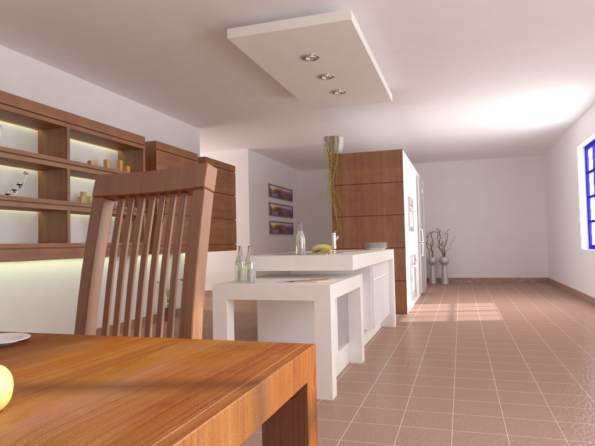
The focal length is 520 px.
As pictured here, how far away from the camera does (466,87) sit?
18.0ft

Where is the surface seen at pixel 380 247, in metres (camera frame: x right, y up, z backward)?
(0.84, -0.24, -5.19)

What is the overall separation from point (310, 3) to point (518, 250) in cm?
822

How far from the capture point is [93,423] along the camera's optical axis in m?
0.44

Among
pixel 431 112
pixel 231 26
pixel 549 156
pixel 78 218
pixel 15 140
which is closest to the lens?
pixel 231 26

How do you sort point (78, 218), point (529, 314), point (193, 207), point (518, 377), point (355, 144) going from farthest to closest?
1. point (355, 144)
2. point (529, 314)
3. point (78, 218)
4. point (518, 377)
5. point (193, 207)

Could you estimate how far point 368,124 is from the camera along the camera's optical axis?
7115mm

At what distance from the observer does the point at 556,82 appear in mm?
5365

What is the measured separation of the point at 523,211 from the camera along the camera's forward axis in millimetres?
10195

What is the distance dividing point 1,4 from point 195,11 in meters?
1.25

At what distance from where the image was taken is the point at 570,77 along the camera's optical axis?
5.22 meters

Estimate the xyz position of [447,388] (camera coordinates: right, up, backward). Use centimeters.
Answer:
(90, -99, -307)

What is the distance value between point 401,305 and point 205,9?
410 cm

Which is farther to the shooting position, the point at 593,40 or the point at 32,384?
the point at 593,40

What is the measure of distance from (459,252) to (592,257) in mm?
3980

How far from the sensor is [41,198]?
14.0 ft

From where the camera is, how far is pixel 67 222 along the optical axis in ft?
13.7

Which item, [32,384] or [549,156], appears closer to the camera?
[32,384]

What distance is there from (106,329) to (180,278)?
5505mm

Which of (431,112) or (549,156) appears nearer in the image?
(431,112)

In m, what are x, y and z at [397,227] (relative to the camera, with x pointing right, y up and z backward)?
(1.21, -0.06, -6.27)

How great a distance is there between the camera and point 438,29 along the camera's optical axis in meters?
3.95

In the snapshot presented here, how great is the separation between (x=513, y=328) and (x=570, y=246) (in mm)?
3646
